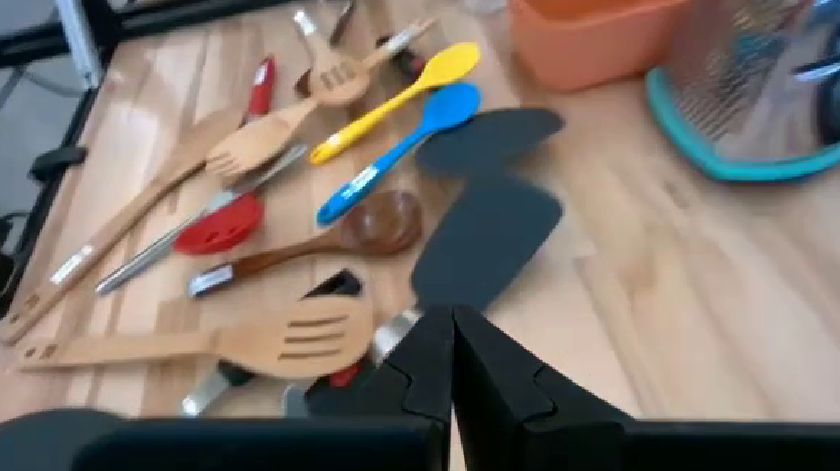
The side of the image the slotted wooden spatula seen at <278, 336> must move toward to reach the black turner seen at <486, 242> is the right.
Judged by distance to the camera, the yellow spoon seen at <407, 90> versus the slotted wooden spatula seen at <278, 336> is farther.
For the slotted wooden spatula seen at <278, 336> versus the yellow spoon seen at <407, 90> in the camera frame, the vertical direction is down.
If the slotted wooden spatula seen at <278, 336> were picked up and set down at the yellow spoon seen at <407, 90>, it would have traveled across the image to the right.
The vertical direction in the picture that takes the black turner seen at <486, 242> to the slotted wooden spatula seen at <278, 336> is down.
